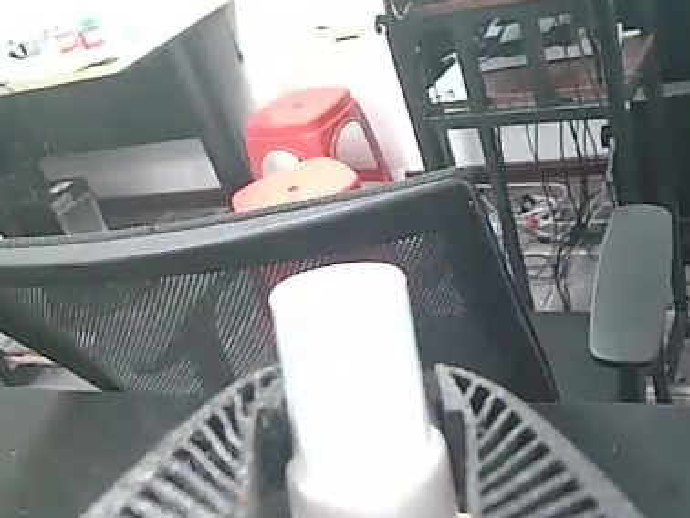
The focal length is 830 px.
Input: Tell me the distance from the viewpoint to point (x=590, y=4).
A) 2.07 m
B) 0.57 m
C) 0.30 m
D) 1.08 m
Output: D
Input: What distance is there between point (x=148, y=190) and point (x=462, y=73)?
A) 0.21 m
B) 0.41 m
C) 0.79 m
D) 1.51 m
Output: D
Input: Which one is less deep in the scene, point (x=72, y=475) or point (x=462, y=73)?
A) point (x=462, y=73)
B) point (x=72, y=475)
Output: B
Input: Less than 4 m between the lens and point (x=342, y=28)?
A) Yes
B) No
Output: A
Input: Who is nearer to the camera, point (x=156, y=356) or point (x=62, y=26)?
A) point (x=156, y=356)
B) point (x=62, y=26)
Output: A
Input: I need to know: is point (x=148, y=190) over 2 m from the camera?
A) No
B) Yes
Output: B
Input: Compute the norm of the vector from point (x=62, y=26) to point (x=590, y=4).
A) 0.52 m
B) 0.75 m
C) 1.59 m
D) 1.10 m
Output: C
